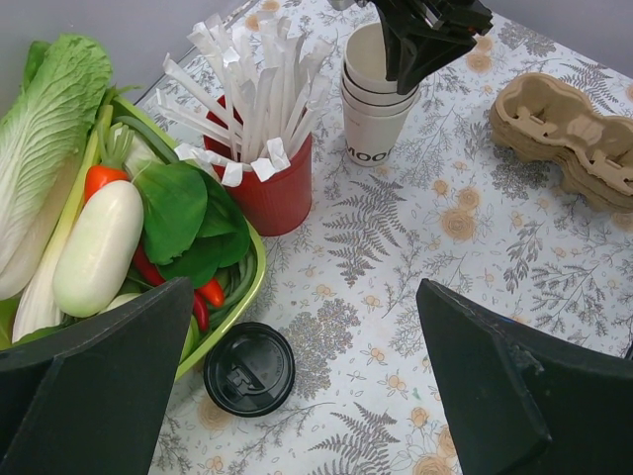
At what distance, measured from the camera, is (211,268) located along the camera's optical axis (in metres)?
0.401

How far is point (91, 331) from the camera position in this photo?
90 millimetres

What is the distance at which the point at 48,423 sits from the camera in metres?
0.068

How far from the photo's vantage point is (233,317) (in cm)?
37.6

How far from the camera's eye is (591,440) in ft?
0.199

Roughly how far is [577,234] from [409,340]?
26.3 centimetres

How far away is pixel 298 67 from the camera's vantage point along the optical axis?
0.315 meters

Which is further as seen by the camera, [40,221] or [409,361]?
[409,361]

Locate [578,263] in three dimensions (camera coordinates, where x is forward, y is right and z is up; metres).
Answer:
(0.477, 0.335, -0.028)

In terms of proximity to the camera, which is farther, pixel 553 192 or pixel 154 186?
pixel 553 192

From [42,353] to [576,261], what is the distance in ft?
1.829

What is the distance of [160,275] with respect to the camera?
401 millimetres

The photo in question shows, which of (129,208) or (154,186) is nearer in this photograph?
(129,208)

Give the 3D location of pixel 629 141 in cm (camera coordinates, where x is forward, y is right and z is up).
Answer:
(46.9, 39.2, 12.2)

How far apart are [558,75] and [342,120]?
1.119ft

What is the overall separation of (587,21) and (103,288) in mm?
764

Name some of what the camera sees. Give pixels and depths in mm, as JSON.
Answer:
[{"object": "straws", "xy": [247, 89], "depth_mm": 308}]

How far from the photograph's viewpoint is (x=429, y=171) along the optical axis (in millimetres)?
525
